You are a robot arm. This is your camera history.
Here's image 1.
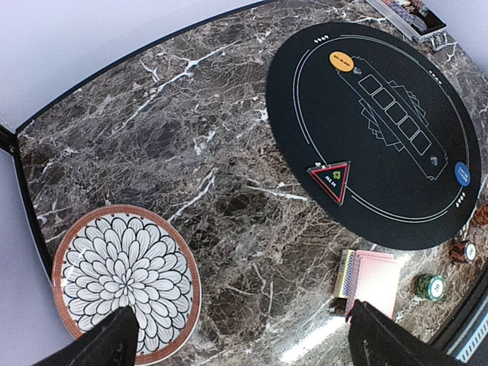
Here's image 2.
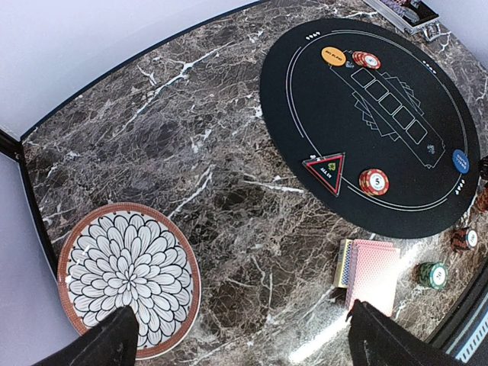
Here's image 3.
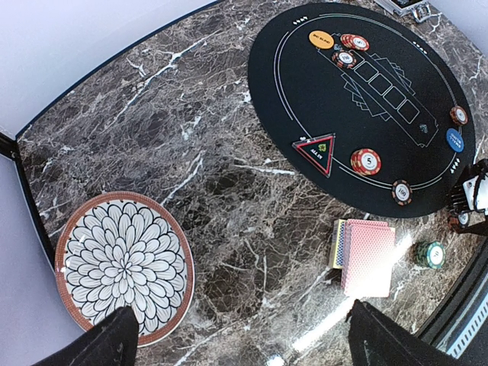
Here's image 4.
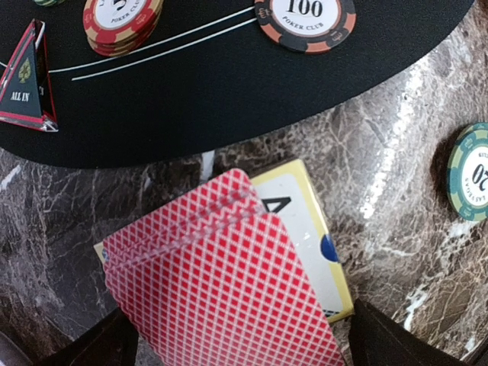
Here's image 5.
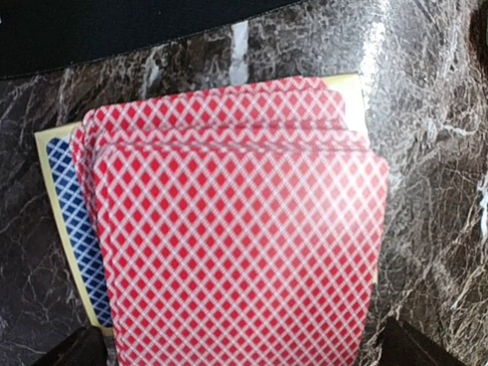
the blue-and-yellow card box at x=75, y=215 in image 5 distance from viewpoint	8 centimeters
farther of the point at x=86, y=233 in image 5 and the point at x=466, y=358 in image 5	the point at x=466, y=358 in image 5
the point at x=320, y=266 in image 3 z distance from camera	33 centimeters
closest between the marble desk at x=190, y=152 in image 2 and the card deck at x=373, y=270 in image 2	the card deck
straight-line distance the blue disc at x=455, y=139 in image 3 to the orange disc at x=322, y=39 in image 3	32 centimeters
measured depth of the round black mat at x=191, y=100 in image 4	10 centimeters
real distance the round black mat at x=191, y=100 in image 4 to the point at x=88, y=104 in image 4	5 centimeters
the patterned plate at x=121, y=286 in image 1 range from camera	30 centimeters
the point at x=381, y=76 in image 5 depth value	11 centimeters
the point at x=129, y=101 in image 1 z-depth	39 centimeters
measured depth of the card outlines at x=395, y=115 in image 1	40 centimeters
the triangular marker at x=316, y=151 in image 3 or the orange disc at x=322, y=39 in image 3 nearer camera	the triangular marker
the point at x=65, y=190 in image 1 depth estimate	35 centimeters
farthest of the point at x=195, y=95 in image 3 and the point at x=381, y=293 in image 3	the point at x=195, y=95 in image 3
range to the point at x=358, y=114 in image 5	9 centimeters
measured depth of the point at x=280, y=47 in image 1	43 centimeters
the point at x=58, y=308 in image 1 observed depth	26 centimeters
